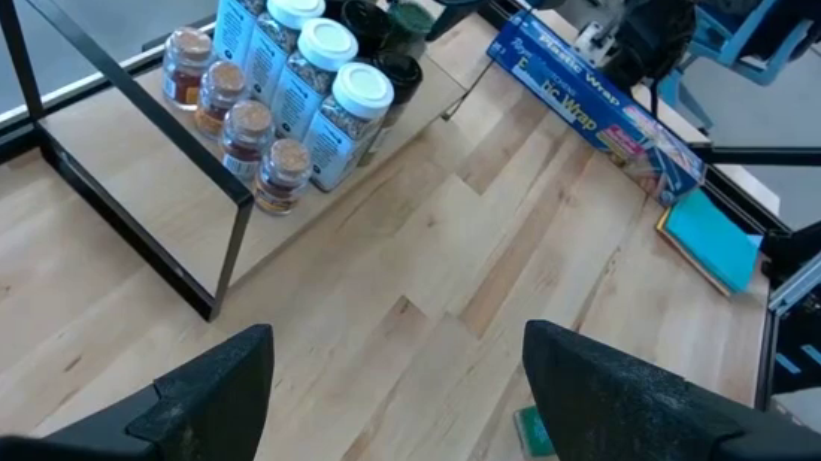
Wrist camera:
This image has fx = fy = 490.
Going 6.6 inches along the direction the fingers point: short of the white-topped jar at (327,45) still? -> Yes.
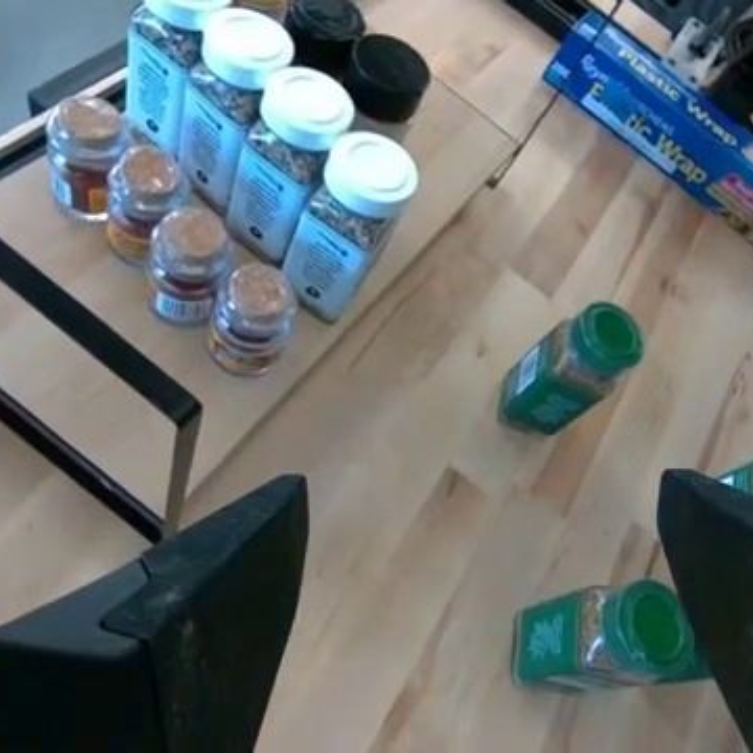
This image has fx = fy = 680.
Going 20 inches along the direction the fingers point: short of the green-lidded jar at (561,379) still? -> No.
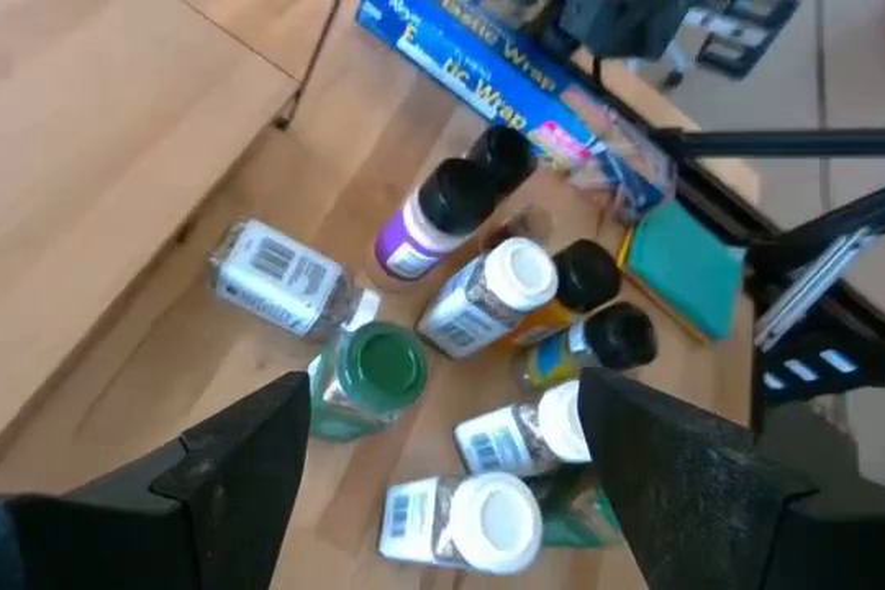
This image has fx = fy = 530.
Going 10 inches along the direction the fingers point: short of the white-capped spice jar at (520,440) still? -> No.
